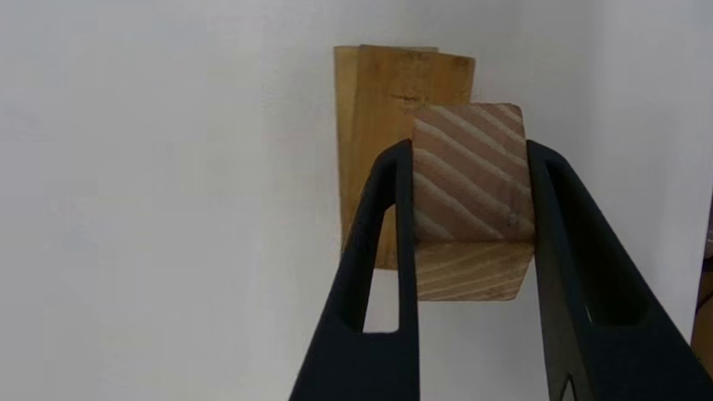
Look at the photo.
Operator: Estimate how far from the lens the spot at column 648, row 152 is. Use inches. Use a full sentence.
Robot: The picture puts the spot at column 648, row 152 at a depth of 7.1 in.
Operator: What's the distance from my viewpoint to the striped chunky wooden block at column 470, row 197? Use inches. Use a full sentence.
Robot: The camera is separated from the striped chunky wooden block at column 470, row 197 by 4.3 in.
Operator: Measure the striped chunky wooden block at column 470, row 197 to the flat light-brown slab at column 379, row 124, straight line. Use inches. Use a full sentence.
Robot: The straight-line distance between the striped chunky wooden block at column 470, row 197 and the flat light-brown slab at column 379, row 124 is 1.8 in.
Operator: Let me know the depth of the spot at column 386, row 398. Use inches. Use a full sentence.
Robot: The z-distance from the camera to the spot at column 386, row 398 is 2.8 in.
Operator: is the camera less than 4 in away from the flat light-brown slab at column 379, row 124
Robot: nope
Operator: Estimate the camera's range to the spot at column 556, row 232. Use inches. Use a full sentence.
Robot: The camera sees the spot at column 556, row 232 at a depth of 3.6 in.
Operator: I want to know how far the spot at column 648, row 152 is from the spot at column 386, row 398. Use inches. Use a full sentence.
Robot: The actual distance between the spot at column 648, row 152 and the spot at column 386, row 398 is close to 6.0 in.
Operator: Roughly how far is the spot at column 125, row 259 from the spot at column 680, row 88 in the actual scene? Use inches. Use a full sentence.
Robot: The vector from the spot at column 125, row 259 to the spot at column 680, row 88 has a length of 7.8 in.
